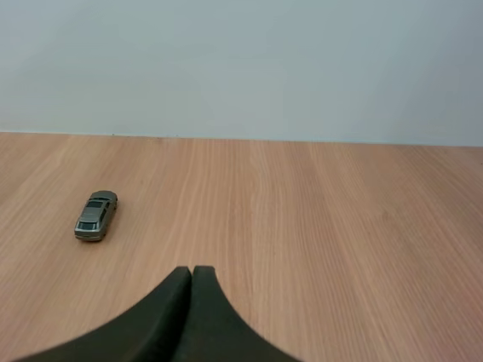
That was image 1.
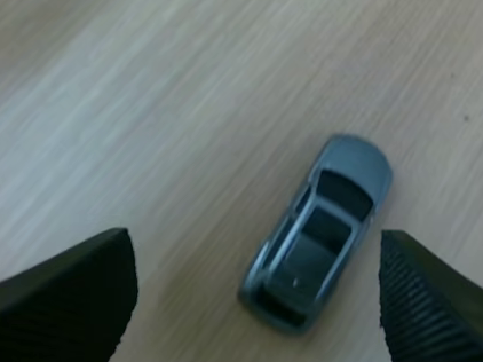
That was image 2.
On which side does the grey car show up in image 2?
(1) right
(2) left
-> 1
